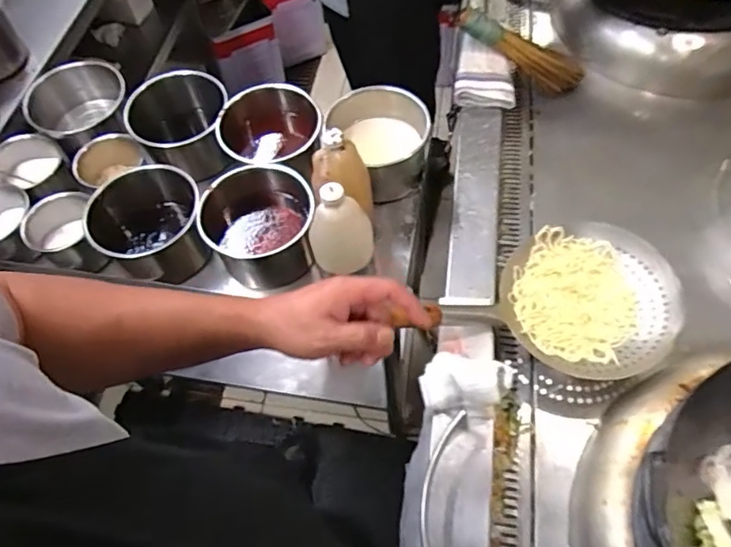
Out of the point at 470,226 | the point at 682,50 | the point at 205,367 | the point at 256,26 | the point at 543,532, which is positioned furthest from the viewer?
the point at 256,26

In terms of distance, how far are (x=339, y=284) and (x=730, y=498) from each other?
53.2 cm

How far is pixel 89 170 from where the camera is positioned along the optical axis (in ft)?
3.198

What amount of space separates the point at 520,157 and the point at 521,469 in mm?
604

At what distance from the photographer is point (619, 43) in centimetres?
117.1

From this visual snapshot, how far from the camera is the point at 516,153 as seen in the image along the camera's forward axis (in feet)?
3.562

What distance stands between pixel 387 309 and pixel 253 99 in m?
0.632

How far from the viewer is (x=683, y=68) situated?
43.97 inches

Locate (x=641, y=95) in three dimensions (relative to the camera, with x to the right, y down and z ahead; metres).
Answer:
(0.603, -0.390, 1.181)

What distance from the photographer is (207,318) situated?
454 mm

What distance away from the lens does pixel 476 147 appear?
100.8cm

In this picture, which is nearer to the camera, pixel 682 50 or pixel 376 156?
pixel 376 156

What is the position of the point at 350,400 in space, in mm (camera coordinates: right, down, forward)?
(-37, 322, 1369)

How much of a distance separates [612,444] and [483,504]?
7.52 inches

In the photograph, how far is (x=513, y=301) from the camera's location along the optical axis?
33.24 inches

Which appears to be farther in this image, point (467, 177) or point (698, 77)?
point (698, 77)

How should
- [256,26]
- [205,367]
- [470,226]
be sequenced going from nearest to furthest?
[470,226], [205,367], [256,26]

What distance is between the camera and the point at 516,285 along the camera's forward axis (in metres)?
0.853

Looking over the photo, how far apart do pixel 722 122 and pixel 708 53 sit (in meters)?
0.139

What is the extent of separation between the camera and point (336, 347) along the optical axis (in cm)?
44.6

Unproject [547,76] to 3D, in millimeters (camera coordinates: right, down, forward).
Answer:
(385, -418, 1144)

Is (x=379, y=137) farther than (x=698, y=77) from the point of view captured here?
No

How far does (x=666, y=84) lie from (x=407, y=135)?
618 millimetres
